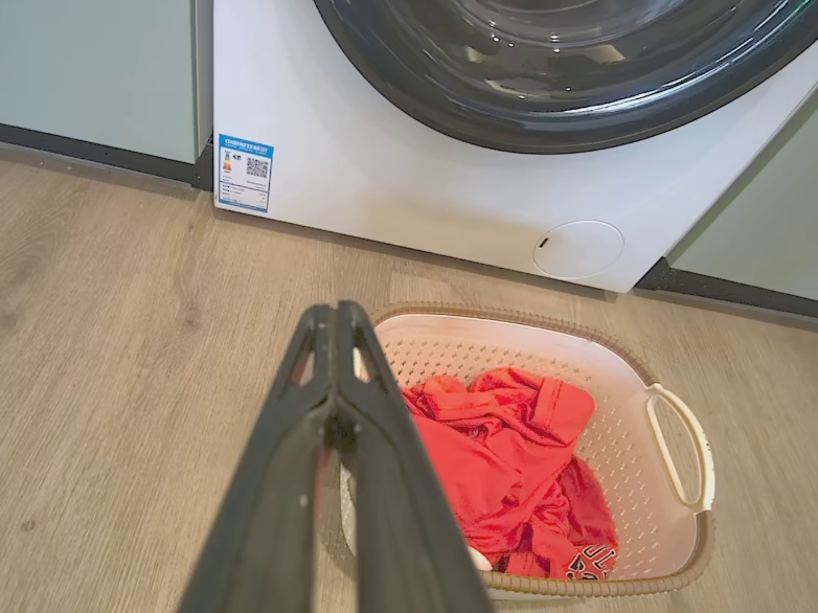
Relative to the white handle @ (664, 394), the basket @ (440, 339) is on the left in the image.
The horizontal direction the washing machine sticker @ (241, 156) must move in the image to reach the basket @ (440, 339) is right.
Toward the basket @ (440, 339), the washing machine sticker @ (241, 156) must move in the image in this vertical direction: down.
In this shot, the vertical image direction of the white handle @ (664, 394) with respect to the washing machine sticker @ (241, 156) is down.
